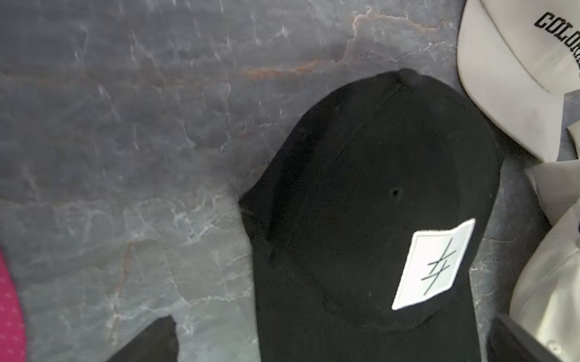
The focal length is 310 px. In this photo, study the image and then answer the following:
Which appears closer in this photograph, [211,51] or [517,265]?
[211,51]

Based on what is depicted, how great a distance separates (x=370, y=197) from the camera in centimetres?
15.5

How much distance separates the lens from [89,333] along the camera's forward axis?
160mm

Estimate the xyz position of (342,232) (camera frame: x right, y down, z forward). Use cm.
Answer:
(2.7, 2.4, 15.9)

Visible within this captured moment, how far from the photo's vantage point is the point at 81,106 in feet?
0.544

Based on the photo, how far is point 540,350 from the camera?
0.068 metres

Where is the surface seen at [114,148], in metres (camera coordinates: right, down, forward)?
(-0.087, -0.016, 0.169)

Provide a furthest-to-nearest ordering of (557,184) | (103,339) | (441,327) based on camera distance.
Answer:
1. (557,184)
2. (441,327)
3. (103,339)

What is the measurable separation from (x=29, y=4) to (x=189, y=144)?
0.094 m

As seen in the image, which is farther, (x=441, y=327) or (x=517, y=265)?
(x=517, y=265)

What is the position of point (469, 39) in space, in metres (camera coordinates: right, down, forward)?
(0.173, -0.127, 0.276)

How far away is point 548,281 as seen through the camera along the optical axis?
0.745 ft

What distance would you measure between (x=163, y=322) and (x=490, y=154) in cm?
19.0

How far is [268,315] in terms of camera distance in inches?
7.36

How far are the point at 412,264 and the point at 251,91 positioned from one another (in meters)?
0.135

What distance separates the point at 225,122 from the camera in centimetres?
19.1

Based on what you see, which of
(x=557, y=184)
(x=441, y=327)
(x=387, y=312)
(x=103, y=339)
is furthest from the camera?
(x=557, y=184)

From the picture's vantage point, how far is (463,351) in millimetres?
232

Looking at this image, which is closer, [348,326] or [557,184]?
[348,326]

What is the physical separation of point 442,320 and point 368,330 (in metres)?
0.068

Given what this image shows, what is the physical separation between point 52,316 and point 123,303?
0.087 feet

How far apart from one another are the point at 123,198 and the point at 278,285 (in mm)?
91

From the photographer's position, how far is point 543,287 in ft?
0.751
